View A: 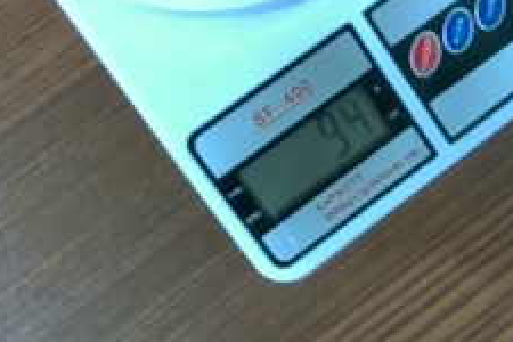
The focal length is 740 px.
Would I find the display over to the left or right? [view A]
Right
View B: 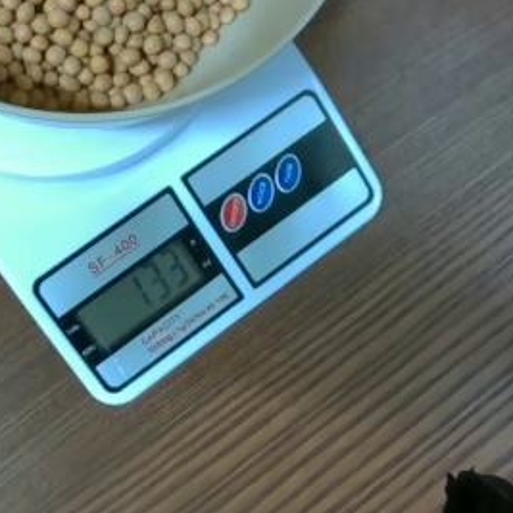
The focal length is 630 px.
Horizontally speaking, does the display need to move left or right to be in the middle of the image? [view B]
Right
